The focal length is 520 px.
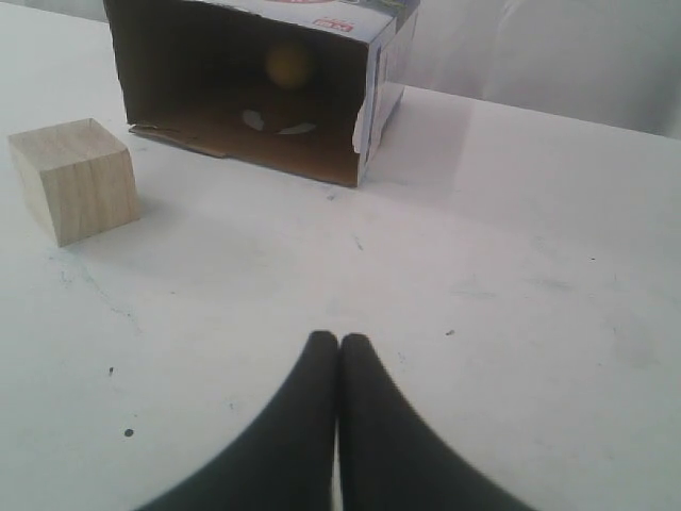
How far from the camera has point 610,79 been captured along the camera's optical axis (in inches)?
28.11

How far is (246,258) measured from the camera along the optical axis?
387mm

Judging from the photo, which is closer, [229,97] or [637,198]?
[637,198]

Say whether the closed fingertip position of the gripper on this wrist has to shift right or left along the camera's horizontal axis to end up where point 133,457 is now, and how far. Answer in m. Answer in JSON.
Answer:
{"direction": "left", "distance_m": 0.099}

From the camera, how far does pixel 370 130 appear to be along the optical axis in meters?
0.481

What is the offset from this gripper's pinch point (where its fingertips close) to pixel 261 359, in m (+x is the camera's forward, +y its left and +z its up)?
(0.193, 0.046, -0.044)

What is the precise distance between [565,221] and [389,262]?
0.182 metres

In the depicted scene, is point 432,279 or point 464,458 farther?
point 432,279

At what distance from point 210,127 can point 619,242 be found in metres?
0.403

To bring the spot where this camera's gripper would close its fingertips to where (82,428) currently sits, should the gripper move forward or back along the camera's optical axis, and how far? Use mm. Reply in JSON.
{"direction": "forward", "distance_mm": 147}

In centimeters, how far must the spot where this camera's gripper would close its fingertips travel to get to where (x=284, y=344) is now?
21.0

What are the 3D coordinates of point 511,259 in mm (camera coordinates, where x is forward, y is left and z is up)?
(418, -137, -21)

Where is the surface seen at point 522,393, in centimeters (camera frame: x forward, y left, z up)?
(31.1, -10.8, -9.5)

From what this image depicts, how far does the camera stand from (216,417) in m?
0.279

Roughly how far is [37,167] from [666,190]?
56.8 cm

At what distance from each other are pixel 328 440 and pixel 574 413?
0.893 feet

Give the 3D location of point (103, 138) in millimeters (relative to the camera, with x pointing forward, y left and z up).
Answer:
(387, 172, 68)

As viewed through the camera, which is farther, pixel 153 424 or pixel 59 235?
pixel 59 235

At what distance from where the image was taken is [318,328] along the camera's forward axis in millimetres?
337

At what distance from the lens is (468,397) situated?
304mm

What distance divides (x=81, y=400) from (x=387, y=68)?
0.371m

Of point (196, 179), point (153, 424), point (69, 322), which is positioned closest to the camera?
point (153, 424)

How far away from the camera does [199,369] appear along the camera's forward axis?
0.991 feet

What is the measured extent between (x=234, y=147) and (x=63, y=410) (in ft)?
0.990

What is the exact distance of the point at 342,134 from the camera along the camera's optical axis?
1.851ft

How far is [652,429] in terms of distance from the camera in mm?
299

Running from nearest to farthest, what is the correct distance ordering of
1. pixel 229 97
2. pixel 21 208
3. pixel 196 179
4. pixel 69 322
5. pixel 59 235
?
pixel 69 322 → pixel 59 235 → pixel 21 208 → pixel 196 179 → pixel 229 97
